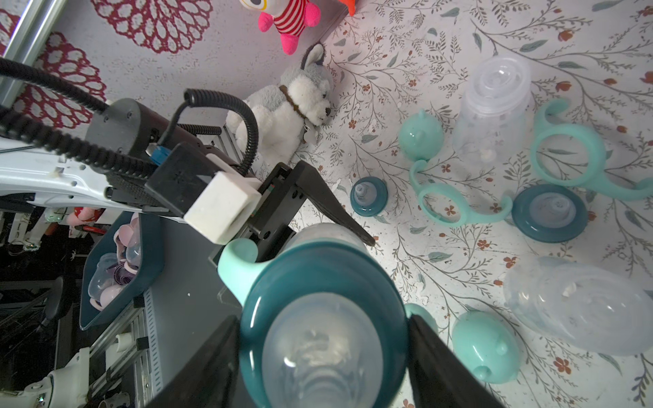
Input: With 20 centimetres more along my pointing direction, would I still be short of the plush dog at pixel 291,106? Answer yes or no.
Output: yes
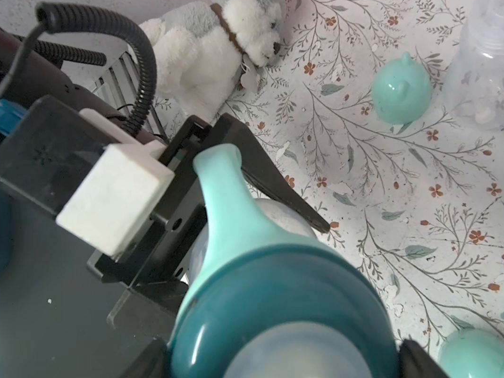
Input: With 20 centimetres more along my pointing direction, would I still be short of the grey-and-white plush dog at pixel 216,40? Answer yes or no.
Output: yes
